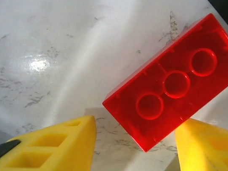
lateral and vertical TCP move to the red oblong lego at (x=177, y=84) (centimeters) = right 2, then up 3
